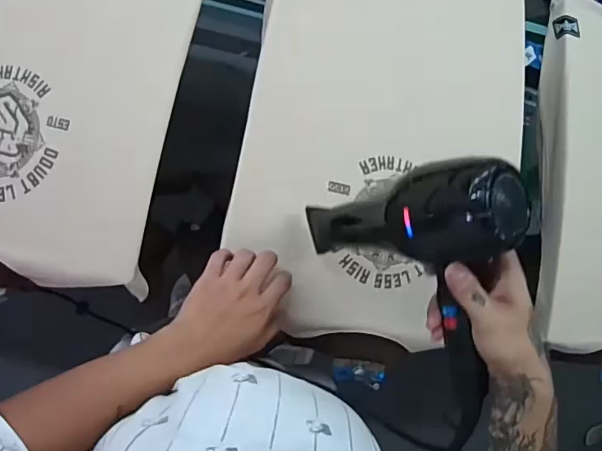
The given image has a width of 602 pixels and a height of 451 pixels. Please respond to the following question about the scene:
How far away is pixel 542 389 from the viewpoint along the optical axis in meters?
0.364

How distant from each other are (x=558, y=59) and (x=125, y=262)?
2.507 ft

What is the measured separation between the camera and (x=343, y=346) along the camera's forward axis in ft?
2.167

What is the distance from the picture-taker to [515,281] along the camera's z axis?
377 mm

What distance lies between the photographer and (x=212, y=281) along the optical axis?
1.715ft

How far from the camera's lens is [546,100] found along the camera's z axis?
79.5 cm

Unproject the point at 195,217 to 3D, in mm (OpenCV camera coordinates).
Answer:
(-176, -11, 826)

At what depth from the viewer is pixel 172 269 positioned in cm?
74.2

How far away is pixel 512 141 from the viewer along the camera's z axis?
689mm

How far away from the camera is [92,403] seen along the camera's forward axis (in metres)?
0.416

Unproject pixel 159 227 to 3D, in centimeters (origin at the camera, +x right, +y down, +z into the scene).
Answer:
(-23.4, 0.6, 80.9)

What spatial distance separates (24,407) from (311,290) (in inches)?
14.30

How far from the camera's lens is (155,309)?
0.729 meters

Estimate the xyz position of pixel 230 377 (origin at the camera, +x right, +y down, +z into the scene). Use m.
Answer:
(-0.061, 0.137, 0.430)

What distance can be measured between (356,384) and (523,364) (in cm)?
28.5

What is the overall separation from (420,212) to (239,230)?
24.5 centimetres
